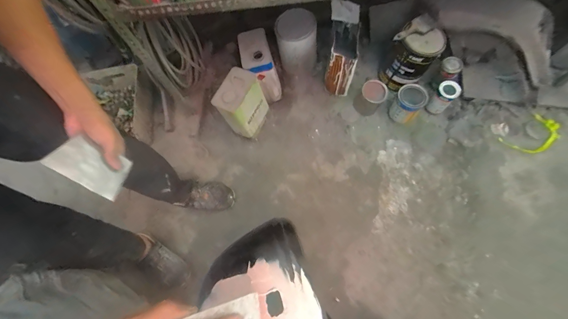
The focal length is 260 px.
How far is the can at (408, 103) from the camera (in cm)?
98.6
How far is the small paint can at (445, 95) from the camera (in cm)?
101.2
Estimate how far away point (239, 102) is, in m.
0.90
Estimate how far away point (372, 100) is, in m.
0.98
